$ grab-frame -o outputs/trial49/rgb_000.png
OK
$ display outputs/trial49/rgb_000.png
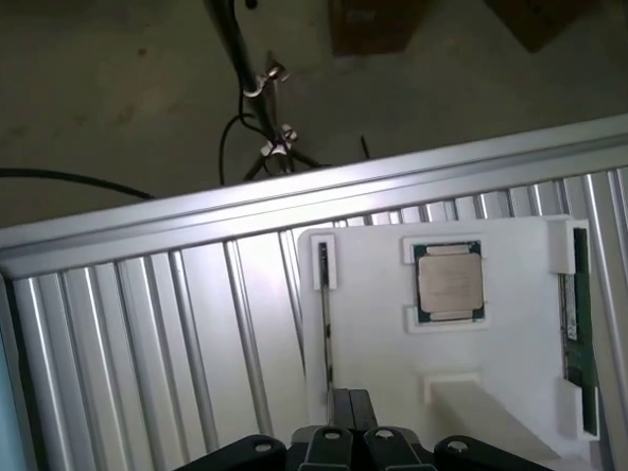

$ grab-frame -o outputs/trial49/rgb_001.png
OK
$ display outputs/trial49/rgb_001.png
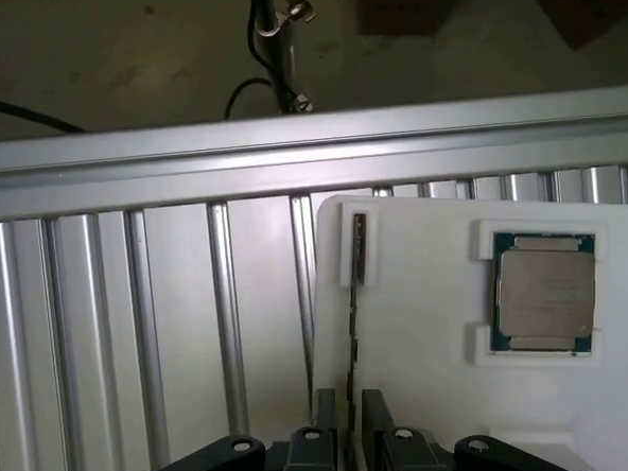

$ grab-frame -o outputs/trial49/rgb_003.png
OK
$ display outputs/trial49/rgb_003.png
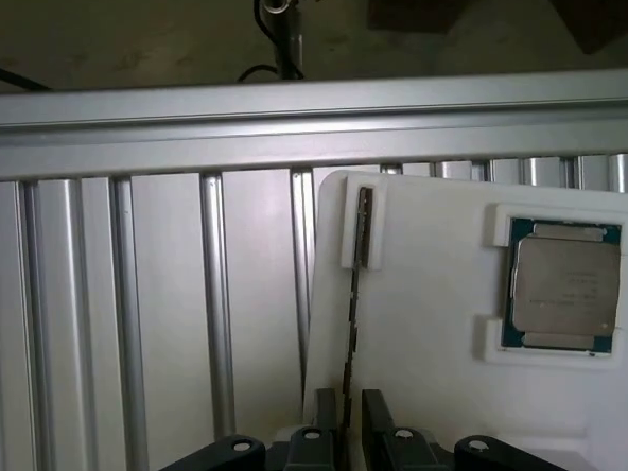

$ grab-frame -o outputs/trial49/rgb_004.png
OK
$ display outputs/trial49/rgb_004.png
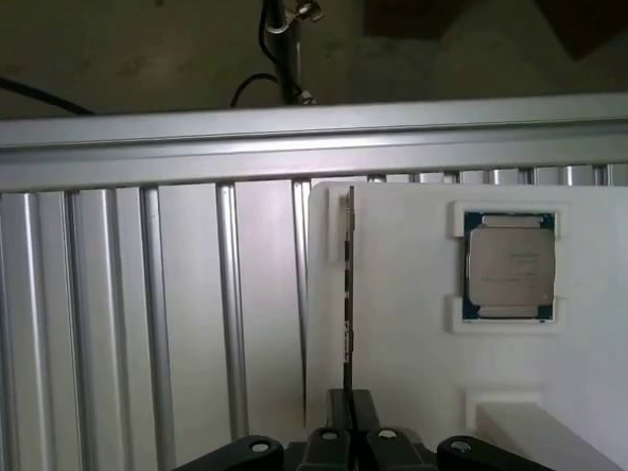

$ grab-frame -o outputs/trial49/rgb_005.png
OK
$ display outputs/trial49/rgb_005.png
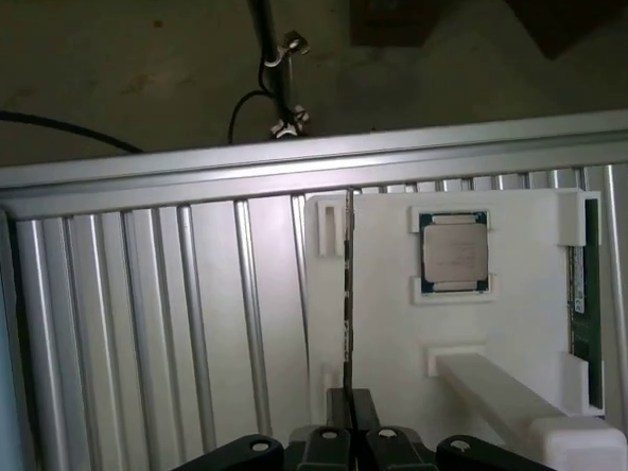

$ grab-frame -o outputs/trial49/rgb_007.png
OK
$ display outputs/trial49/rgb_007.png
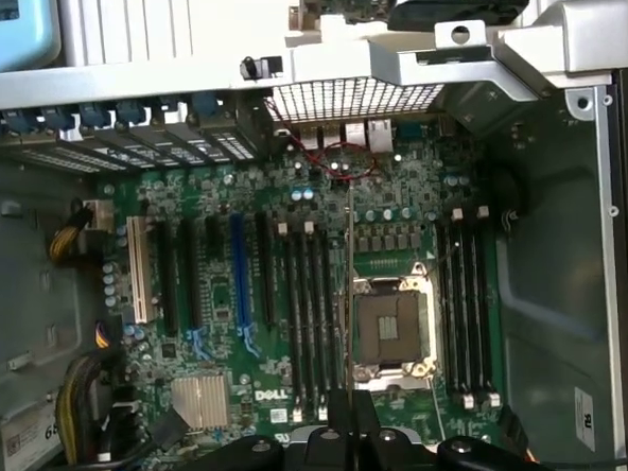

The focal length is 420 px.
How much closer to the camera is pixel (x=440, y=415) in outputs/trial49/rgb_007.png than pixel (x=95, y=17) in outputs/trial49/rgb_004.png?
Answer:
75.7cm
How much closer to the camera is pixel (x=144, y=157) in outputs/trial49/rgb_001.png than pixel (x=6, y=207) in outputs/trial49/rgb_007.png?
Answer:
6.1cm
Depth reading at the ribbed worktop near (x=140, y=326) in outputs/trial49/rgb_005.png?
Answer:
approximately 28.8cm
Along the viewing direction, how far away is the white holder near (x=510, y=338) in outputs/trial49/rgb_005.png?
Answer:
approximately 28.2cm
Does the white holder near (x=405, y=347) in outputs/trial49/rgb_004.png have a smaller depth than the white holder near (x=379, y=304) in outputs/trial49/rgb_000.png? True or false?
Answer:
true
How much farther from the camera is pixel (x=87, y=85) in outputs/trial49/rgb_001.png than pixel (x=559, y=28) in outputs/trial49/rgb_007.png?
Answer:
88.0cm
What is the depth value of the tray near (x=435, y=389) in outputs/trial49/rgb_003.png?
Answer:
approximately 17.5cm
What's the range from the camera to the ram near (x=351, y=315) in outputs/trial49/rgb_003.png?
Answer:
approximately 17.2cm
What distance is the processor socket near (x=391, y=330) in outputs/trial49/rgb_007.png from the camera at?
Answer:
approximately 34.0cm
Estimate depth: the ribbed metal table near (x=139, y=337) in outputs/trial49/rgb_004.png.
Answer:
approximately 21.7cm
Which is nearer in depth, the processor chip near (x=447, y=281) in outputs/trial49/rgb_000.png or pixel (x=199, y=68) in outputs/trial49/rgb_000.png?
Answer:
the processor chip near (x=447, y=281) in outputs/trial49/rgb_000.png
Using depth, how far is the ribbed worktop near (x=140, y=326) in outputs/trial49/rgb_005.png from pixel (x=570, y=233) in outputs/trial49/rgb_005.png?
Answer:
approximately 29.8cm
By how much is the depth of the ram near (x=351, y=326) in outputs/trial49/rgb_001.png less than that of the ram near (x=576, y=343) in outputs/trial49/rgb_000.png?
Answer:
8.3cm
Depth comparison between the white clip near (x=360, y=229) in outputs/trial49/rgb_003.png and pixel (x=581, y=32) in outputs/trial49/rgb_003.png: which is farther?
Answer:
pixel (x=581, y=32) in outputs/trial49/rgb_003.png
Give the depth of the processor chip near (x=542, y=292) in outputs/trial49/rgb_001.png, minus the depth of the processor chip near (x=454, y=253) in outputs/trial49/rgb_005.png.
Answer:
-9.2cm
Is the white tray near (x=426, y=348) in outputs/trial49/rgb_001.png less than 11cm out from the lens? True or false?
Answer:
false
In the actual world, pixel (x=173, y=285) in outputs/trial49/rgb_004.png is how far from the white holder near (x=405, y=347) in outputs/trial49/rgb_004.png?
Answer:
approximately 12.3cm
